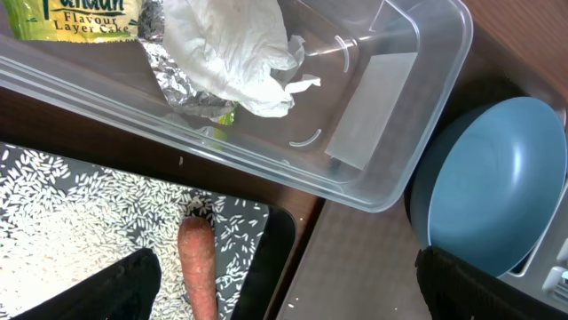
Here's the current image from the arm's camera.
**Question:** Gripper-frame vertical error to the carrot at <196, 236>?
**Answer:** Down 2.8in

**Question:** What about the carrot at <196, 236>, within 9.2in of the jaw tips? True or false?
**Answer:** True

